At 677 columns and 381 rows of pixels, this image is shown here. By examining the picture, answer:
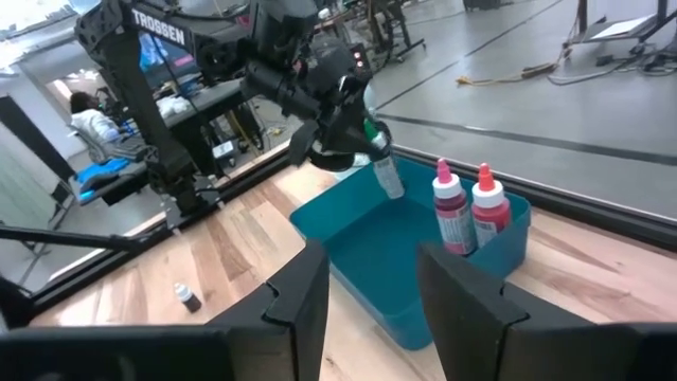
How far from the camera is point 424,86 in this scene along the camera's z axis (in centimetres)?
389.9

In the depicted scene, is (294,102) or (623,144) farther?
(623,144)

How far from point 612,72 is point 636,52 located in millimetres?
327

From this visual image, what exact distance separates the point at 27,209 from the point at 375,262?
4460mm

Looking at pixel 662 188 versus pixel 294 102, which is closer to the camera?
pixel 294 102

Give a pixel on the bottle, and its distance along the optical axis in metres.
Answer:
[386, 174], 0.491 metres

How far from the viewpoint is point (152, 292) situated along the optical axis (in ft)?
1.911

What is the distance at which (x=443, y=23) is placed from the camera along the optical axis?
5.313m

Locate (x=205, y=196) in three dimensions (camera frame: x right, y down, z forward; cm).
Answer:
(-30.3, 1.3, 78.5)

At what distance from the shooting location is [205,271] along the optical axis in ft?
1.897

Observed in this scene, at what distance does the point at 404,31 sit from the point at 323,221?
5.269m

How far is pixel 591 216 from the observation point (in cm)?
37.4

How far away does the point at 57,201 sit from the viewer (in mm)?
4017

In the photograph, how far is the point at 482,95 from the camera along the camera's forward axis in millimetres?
3142

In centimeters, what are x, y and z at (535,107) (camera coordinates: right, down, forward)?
(150.6, -63.5, 261.6)

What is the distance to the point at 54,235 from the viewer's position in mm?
658

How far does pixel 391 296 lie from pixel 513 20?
5.098m

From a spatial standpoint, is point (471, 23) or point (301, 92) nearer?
point (301, 92)
